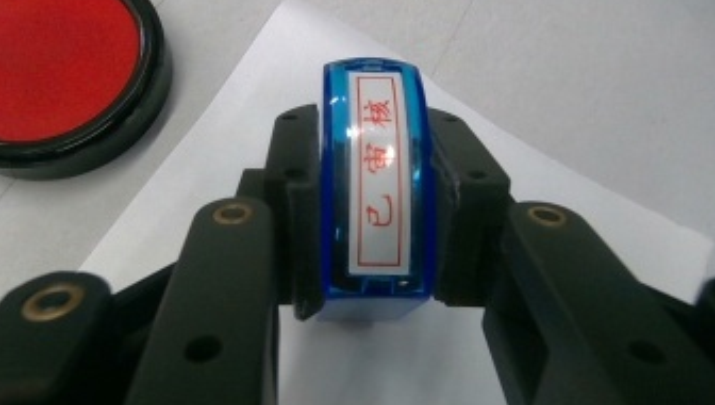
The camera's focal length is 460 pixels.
At what distance from the camera does the stamp at 377,186 appear (centimeters)?
About 9.2 centimeters.
Who's closer to the camera, the spot at 420,107 or the spot at 111,7?
The spot at 420,107.
closest to cam between the spot at 601,148 and the spot at 511,231?
The spot at 511,231.
Estimate how far from the lens the spot at 264,135 is. (in centimeters)
About 13.7 centimeters.
So how far is the spot at 590,3 from the stamp at 377,186 (centimeters)?
About 12.9 centimeters.
Work out how far the spot at 375,175 is from the camera's viewpoint. (in centimeters)
About 9.2 centimeters.
